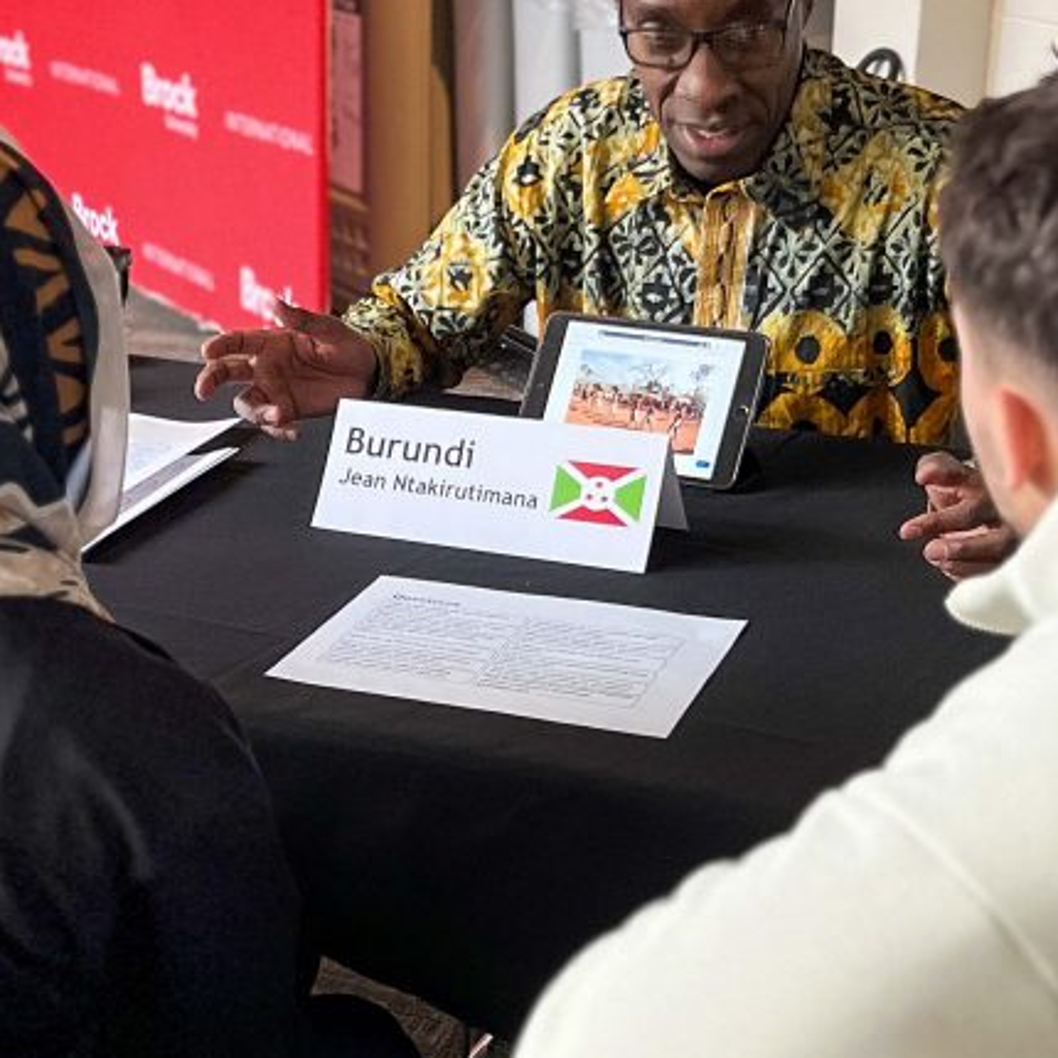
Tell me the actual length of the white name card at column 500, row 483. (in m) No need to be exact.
0.3 m
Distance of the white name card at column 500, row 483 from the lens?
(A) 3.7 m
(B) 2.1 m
(B) 2.1 m
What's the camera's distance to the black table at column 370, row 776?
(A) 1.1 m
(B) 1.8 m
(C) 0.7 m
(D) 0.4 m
(B) 1.8 m
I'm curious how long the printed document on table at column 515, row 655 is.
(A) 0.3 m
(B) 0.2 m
(A) 0.3 m
